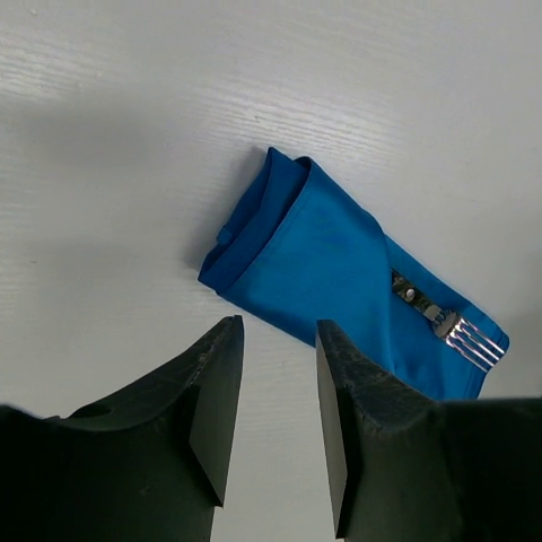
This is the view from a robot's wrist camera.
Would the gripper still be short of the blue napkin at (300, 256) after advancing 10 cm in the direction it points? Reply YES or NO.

NO

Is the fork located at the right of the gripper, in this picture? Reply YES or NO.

YES

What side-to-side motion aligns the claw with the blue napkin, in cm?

Roughly 0.9 cm to the right for the blue napkin.

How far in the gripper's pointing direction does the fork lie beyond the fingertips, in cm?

Roughly 9.2 cm ahead of the tips.

